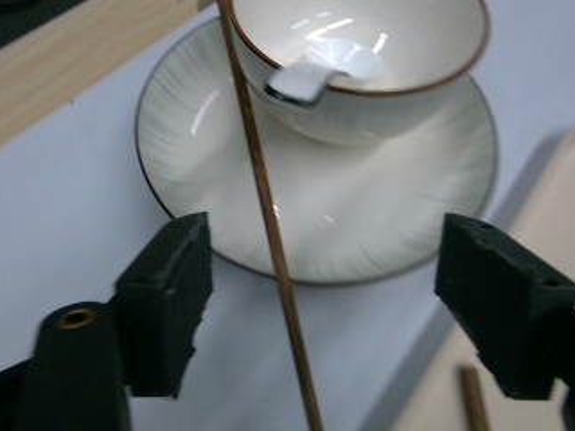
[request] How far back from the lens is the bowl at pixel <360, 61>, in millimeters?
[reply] 208
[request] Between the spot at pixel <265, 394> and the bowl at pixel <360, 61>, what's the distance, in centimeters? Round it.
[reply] 17
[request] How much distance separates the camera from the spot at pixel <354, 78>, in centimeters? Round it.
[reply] 20
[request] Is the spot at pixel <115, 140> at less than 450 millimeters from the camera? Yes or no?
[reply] yes
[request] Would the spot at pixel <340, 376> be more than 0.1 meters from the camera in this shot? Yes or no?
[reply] yes
